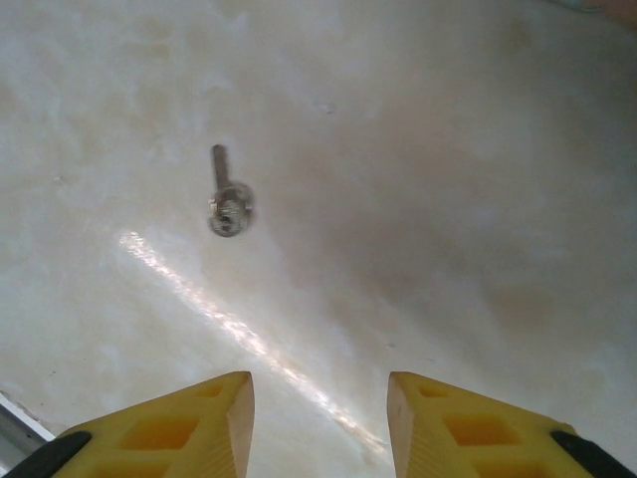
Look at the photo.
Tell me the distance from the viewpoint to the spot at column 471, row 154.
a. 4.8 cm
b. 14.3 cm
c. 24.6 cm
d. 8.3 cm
b.
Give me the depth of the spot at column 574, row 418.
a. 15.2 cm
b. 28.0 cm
a.
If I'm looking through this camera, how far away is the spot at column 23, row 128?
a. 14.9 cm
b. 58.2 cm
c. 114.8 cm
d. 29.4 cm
a.
